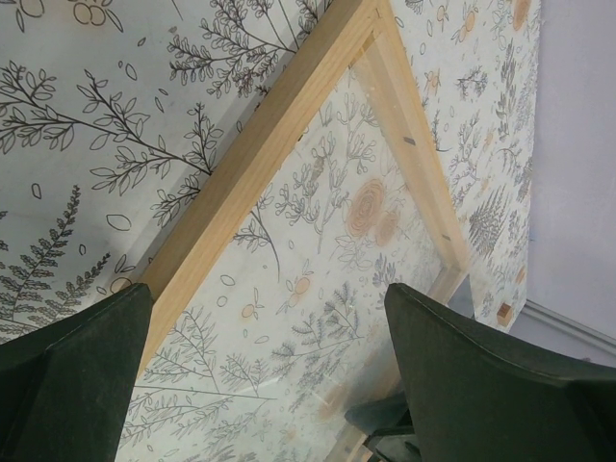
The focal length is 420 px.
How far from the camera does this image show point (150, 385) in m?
0.183

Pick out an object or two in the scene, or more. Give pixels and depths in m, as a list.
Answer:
- wooden rail [251, 165]: 0.160 m

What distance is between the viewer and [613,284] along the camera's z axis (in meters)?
0.715

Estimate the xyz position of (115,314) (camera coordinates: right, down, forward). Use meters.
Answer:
(-0.054, 0.023, 0.110)

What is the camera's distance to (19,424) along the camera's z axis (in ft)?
0.223

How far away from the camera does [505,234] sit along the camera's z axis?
58.8 centimetres

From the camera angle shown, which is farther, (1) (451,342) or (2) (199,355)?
(2) (199,355)

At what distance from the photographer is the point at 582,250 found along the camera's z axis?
0.674 metres

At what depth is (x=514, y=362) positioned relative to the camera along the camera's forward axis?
3.10 inches

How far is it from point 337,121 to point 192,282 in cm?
11.0

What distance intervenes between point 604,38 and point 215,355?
0.395 meters

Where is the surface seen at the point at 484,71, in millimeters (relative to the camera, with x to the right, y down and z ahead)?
(134, -121, 325)

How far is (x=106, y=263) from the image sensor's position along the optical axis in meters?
0.143

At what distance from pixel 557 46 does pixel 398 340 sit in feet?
1.230

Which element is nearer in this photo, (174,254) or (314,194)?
(174,254)

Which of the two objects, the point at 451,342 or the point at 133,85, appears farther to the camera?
the point at 133,85

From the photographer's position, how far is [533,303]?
101.6 centimetres

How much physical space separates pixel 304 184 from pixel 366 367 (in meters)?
0.230
